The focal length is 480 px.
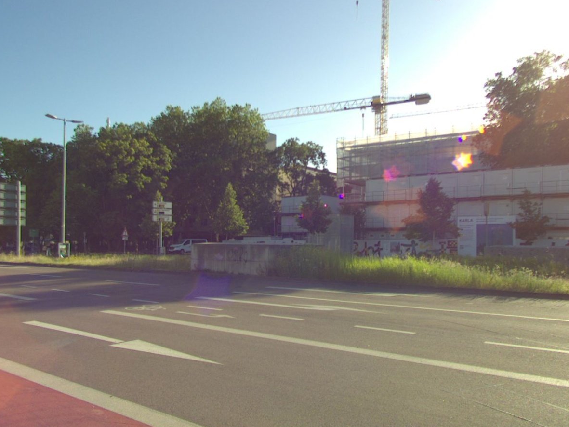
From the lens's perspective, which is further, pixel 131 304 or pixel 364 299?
pixel 364 299

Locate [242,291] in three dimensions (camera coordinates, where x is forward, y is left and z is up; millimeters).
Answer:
(13192, 1192, -2092)

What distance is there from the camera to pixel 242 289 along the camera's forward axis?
13.5 metres

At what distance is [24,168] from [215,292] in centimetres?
7446

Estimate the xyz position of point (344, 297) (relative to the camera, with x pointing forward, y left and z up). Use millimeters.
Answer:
(11670, -1422, -1973)

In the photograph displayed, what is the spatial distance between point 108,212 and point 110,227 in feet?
28.9

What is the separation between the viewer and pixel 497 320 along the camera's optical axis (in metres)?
8.46

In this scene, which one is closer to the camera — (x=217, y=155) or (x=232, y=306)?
(x=232, y=306)

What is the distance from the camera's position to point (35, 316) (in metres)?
9.00

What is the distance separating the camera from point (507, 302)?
10.6 meters

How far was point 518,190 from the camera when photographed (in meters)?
46.5

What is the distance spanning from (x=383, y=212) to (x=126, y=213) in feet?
109

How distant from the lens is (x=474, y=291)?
12.2m

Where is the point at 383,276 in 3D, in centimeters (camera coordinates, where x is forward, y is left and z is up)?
(1383, -278, -174)

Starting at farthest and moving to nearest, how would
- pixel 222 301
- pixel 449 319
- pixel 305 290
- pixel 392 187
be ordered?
pixel 392 187
pixel 305 290
pixel 222 301
pixel 449 319

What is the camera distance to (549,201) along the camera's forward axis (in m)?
45.0

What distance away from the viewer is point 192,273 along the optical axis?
18092 millimetres

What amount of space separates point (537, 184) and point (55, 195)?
5807cm

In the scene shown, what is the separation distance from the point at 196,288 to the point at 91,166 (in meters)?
52.8

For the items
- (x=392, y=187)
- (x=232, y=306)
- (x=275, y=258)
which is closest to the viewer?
(x=232, y=306)

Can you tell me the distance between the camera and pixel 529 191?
42935 mm

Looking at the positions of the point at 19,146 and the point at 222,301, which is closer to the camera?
the point at 222,301

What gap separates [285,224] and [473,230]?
32.5 meters
